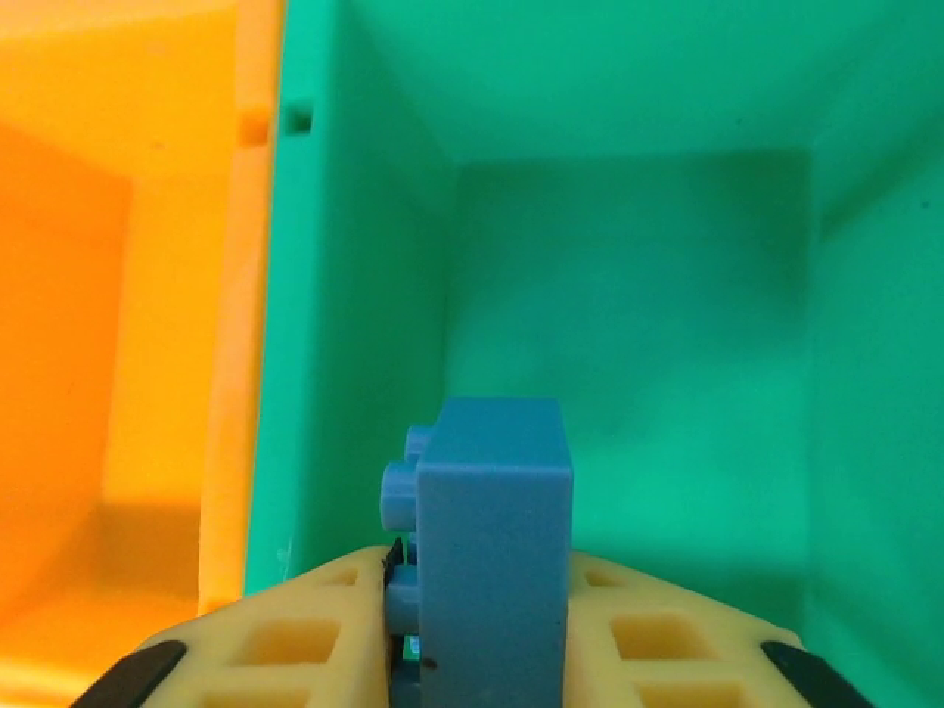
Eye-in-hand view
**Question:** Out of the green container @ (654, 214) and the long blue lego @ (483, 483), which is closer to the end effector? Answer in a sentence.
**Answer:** Among the green container and the long blue lego @ (483, 483), the end effector's fingertips are closer to the long blue lego.

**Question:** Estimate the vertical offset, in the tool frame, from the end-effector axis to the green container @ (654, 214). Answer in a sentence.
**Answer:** The gripper's vertical error to the green container @ (654, 214), expressed in its own frame, is 3.9 cm up.

